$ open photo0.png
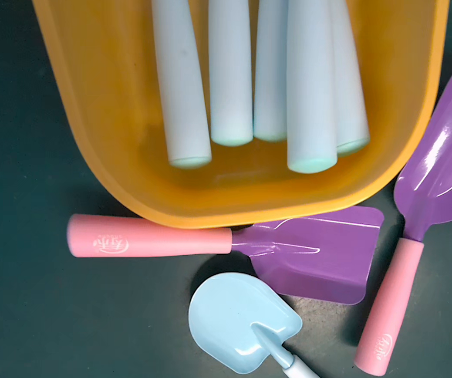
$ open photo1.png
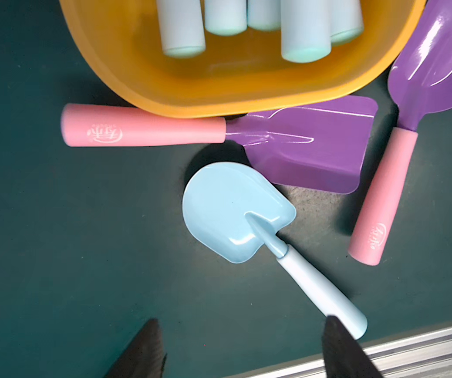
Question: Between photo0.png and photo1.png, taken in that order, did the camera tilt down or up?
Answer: Down.

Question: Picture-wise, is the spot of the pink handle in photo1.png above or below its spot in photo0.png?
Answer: Above.

